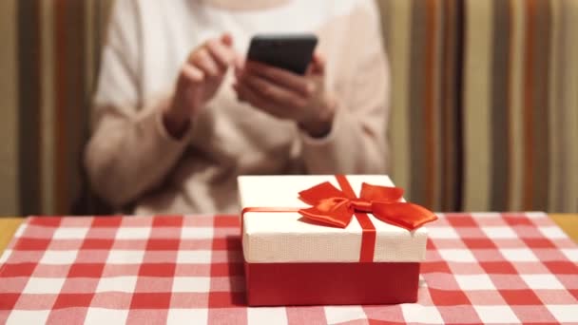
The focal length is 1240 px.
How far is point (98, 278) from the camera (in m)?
1.160
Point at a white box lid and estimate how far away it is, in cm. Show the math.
Position in the image: (310, 236)
Edges: (245, 215), (424, 245)
Size in pixels = √((424 − 245)² + (245 − 215)²) = 181 px
True size ≈ 16.1 cm
Depth = focal length × true size / size in pixels = 1240 × 16.1 / 181 = 110.3 cm
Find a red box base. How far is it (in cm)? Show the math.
Position in the image: (332, 283)
Edges: (246, 285), (417, 283)
Size in pixels = √((417 − 246)² + (285 − 283)²) = 171 px
True size ≈ 15.3 cm
Depth = focal length × true size / size in pixels = 1240 × 15.3 / 171 = 110.9 cm
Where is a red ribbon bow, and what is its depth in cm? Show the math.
Position in the image: (365, 203)
Edges: (299, 198), (436, 217)
Size in pixels = √((436 − 299)² + (217 − 198)²) = 138 px
True size ≈ 12.6 cm
Depth = focal length × true size / size in pixels = 1240 × 12.6 / 138 = 113.2 cm
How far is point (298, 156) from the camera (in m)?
1.546
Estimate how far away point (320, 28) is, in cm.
154.9
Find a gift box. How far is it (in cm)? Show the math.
Position in the image: (329, 241)
Edges: (241, 232), (424, 249)
Size in pixels = √((424 − 241)² + (249 − 232)²) = 184 px
True size ≈ 16.4 cm
Depth = focal length × true size / size in pixels = 1240 × 16.4 / 184 = 110.5 cm
